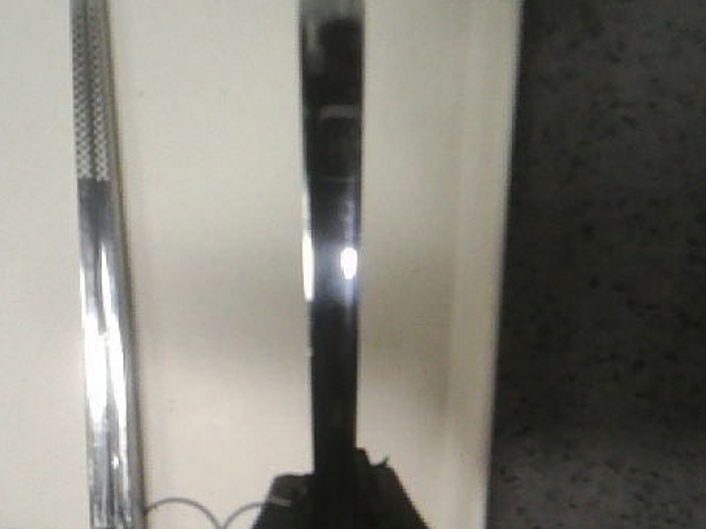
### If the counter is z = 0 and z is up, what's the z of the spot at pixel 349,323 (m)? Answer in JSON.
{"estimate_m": 0.084}

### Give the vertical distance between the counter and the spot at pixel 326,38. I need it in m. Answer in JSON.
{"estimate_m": 0.096}

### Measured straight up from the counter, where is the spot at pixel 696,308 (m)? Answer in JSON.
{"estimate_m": 0.000}

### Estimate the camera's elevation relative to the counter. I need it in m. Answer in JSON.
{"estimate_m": 0.175}

